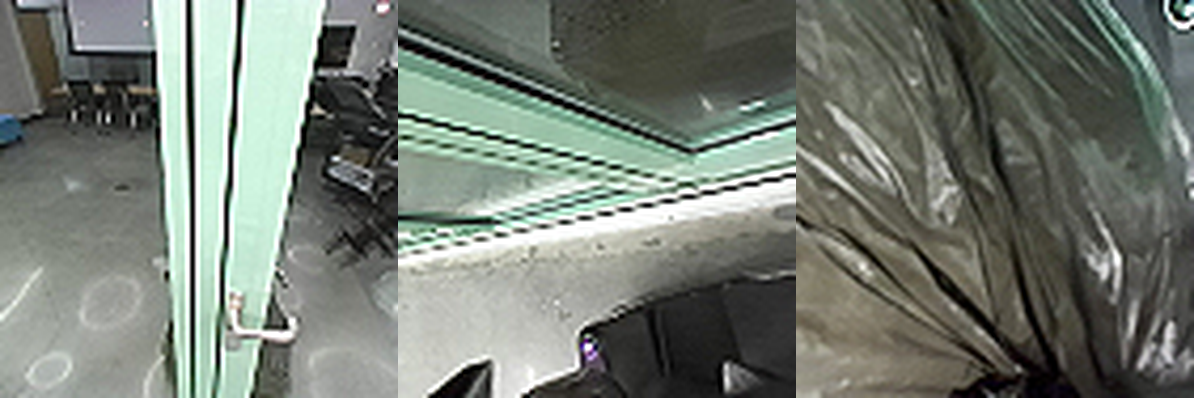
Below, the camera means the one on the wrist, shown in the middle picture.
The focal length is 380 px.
Let me know the depth of the grey floor at pixel (463, 319).
[a] 1857 millimetres [b] 2998 millimetres
[a]
What distance is the point at (764, 158) from the camera at?
[a] 897 millimetres [b] 2516 millimetres [c] 1503 millimetres
[a]
Compare the depth of the point at (705, 298) and the point at (548, 272). Which is farther?
[a] the point at (705, 298) [b] the point at (548, 272)
[b]
Which of these two is further from the camera: the point at (705, 349), the point at (573, 137)?
[a] the point at (705, 349) [b] the point at (573, 137)
[a]
the depth at the point at (459, 120)?
[a] 850 millimetres [b] 294 millimetres [c] 500 millimetres [d] 1446 millimetres
[c]
